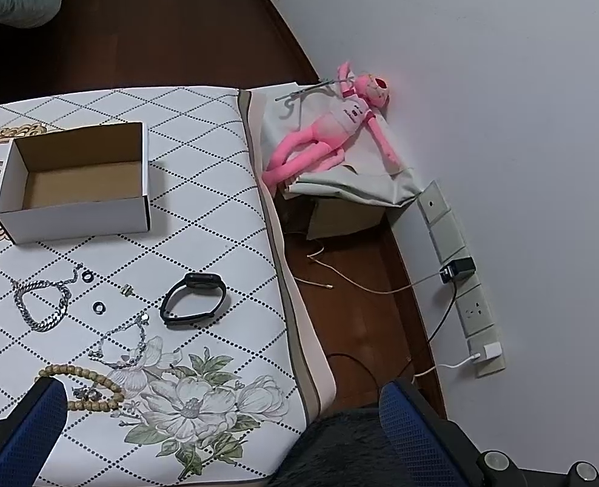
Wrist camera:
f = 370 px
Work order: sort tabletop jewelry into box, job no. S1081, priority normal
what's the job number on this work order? The job number is S1081.
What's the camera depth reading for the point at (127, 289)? 37 cm.
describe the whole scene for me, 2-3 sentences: A gripper hovers over a table with a white floral and diamond-patterned cover, where bracelets, small rings, a black wristband and a white box are laid out. Beyond the table edge, a pink plush toy lies on pale material near the wall. Cables run from the wall sockets down towards a dark reddish-brown floor.
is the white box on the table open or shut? Open at the top
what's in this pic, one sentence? A table with a patterned cover holding a box, jewelry and a black wristband, next to a wall with sockets and a pink plush toy.
